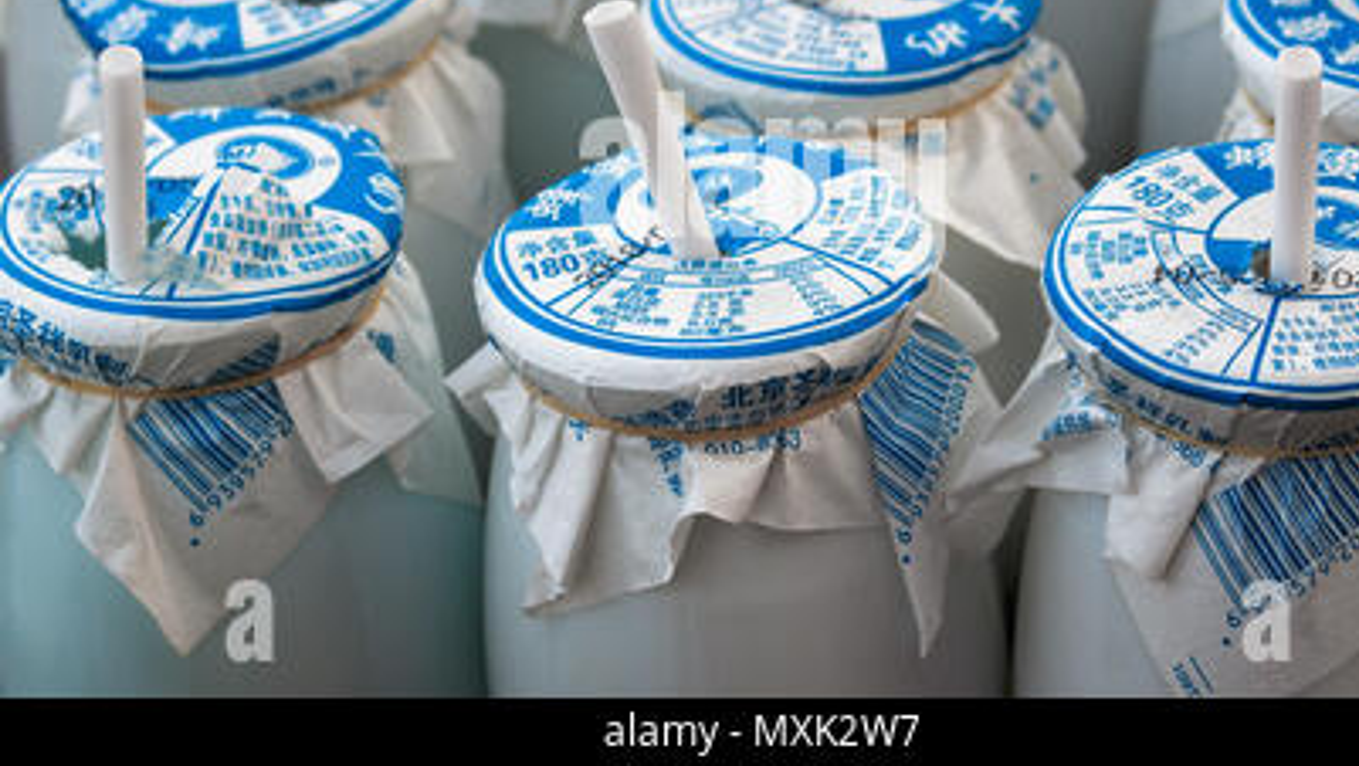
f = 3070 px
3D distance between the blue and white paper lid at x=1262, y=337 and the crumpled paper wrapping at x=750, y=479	6.9 cm
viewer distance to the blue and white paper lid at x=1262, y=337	39.1 cm
